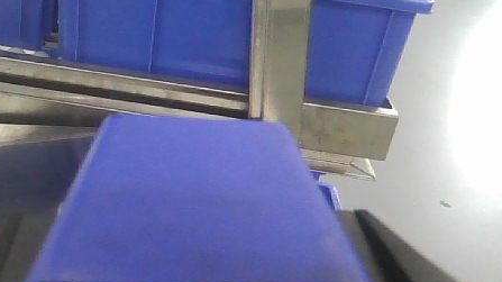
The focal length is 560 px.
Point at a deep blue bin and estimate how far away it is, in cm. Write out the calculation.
Pixel: (197, 262)
Opposite edges: (40, 251), (353, 251)
Span in the image = 353 - 40 = 313 px
Physical span ~ 4.2 cm
Depth = focal length * physical span / span in the image = 560 * 4.2 / 313 = 7.5 cm
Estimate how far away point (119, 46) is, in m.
0.73
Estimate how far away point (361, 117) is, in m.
0.71
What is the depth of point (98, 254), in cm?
7.4
